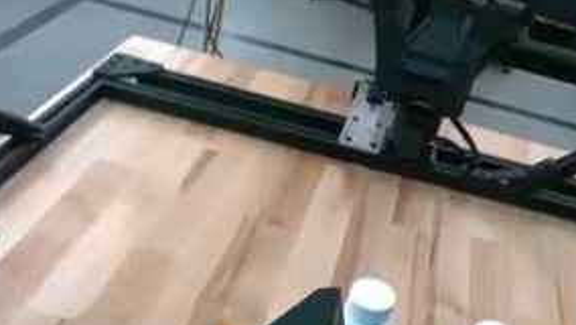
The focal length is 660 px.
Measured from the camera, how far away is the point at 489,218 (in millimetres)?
773

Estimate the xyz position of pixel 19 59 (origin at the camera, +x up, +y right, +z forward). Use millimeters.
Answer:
(392, -1022, 2804)

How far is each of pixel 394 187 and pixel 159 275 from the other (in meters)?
0.311

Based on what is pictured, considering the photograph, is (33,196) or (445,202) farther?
(445,202)

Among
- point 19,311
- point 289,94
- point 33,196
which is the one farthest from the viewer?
point 289,94

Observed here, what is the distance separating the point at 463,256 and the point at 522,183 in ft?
0.509

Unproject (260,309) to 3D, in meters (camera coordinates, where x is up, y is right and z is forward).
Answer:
(-0.132, -0.023, 0.596)

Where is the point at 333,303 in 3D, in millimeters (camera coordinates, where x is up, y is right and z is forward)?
(-21, 7, 98)

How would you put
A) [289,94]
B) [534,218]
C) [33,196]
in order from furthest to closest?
[289,94] → [534,218] → [33,196]

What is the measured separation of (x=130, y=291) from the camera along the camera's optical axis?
0.595 meters

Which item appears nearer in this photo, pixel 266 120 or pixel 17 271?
pixel 17 271

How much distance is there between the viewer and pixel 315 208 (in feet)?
2.438

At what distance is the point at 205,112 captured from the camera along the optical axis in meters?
0.849

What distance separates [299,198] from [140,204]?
168 mm

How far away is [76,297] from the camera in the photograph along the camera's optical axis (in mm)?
582

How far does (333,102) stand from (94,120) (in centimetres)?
31.1

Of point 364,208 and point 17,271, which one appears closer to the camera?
point 17,271

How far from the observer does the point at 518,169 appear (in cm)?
80.8

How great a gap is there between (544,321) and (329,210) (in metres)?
0.264

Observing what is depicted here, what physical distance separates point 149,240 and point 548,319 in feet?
1.326

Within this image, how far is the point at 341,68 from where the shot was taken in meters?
2.994

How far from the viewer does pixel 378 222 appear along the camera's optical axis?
28.96 inches

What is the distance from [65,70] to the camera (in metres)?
2.796
